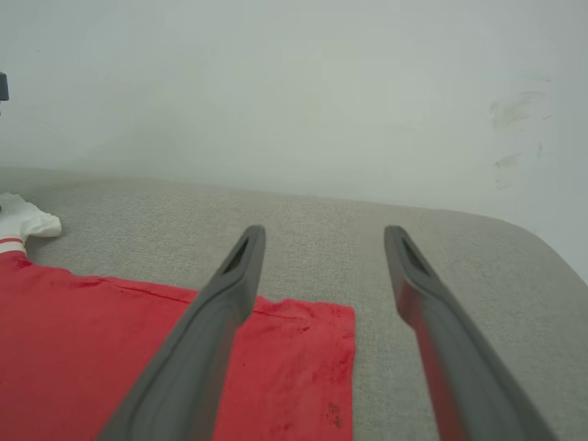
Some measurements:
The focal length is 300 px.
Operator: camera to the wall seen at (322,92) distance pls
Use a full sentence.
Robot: Along the camera's viewing axis, the wall seen at (322,92) is 497 millimetres out.
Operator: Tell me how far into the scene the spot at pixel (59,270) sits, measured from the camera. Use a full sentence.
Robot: The camera sees the spot at pixel (59,270) at a depth of 270 millimetres.
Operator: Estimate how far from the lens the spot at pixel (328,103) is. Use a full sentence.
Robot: The photo places the spot at pixel (328,103) at a depth of 505 millimetres.
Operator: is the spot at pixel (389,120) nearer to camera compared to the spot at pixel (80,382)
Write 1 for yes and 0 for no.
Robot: 0
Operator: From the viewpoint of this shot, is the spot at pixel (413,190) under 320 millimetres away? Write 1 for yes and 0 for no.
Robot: 0
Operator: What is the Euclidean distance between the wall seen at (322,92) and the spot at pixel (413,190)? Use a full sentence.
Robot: Taking depth into account, the wall seen at (322,92) and the spot at pixel (413,190) are 250 millimetres apart.
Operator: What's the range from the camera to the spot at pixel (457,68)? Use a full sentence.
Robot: From the lens, the spot at pixel (457,68) is about 442 millimetres away.
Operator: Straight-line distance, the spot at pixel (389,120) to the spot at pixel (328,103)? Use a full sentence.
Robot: The Euclidean distance from the spot at pixel (389,120) to the spot at pixel (328,103) measures 109 millimetres.
